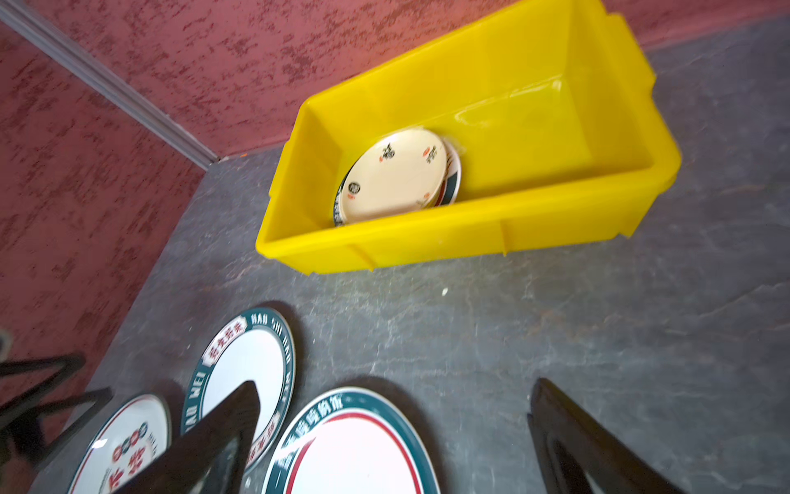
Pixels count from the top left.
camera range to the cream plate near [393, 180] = 380 mm
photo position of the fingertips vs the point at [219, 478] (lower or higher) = higher
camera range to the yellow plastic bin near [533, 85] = 356 mm
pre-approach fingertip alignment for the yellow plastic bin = right 182 mm, up 98 mm
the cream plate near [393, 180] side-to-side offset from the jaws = right 2 mm
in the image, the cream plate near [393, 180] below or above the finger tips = above
